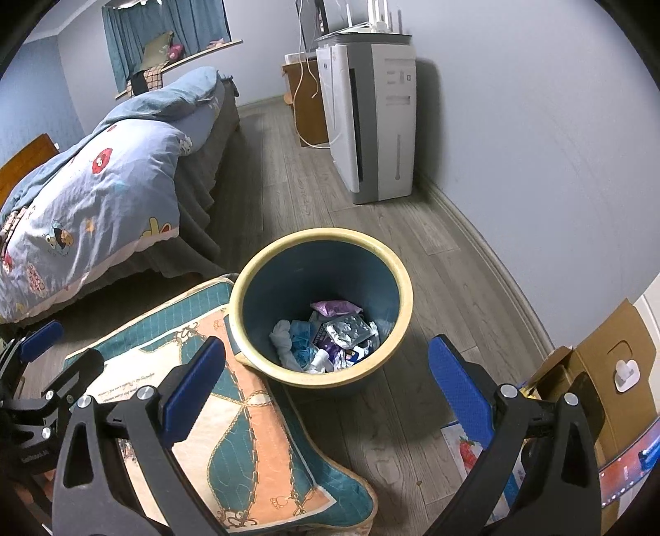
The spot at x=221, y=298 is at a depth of 0.39 metres.
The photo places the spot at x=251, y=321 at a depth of 0.38 metres.
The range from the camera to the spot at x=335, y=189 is 0.98 metres.
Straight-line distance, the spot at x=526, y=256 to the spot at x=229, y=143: 1.87 metres.
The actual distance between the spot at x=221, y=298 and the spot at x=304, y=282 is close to 0.16 metres.
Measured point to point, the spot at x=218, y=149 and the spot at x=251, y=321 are 1.04 metres apart.
